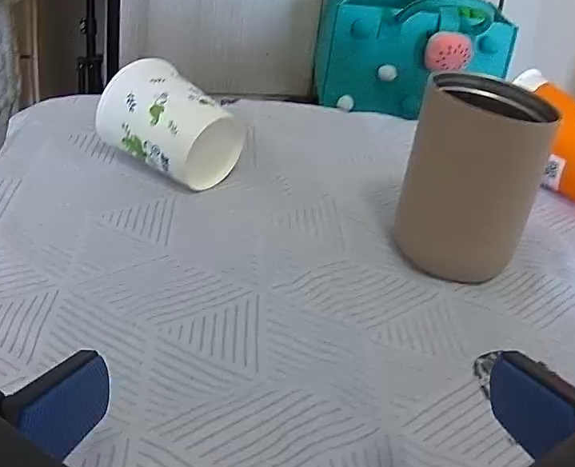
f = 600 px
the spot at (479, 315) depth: 30.4 centimeters
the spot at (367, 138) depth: 48.1 centimeters
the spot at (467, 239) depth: 30.9 centimeters
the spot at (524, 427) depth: 12.0 centimeters
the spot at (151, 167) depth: 39.8 centimeters
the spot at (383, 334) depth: 28.6 centimeters
